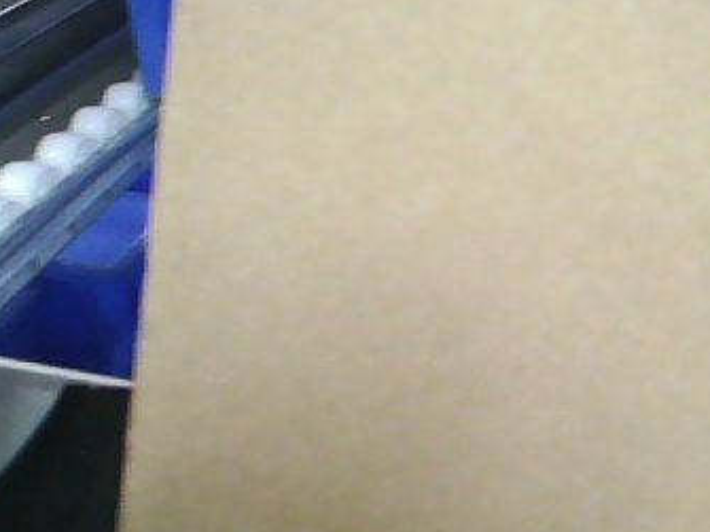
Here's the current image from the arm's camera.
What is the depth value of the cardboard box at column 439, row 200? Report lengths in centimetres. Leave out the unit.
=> 8.8
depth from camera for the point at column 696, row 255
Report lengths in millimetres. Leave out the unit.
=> 86
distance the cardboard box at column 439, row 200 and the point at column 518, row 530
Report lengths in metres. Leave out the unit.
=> 0.028
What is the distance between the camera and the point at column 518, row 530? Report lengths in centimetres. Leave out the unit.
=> 8.7
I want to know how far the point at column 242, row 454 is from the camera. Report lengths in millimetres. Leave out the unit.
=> 88
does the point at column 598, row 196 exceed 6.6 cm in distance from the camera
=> Yes.
